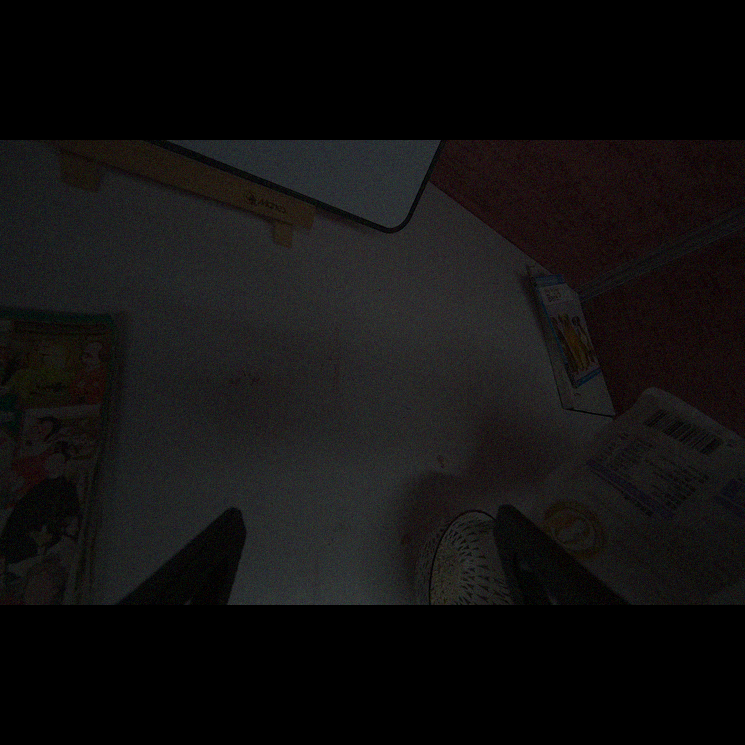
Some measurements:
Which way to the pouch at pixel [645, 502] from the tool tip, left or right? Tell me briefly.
From what I can see, right.
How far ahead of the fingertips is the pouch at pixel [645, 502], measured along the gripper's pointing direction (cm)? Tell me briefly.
Something like 6.0 centimeters.
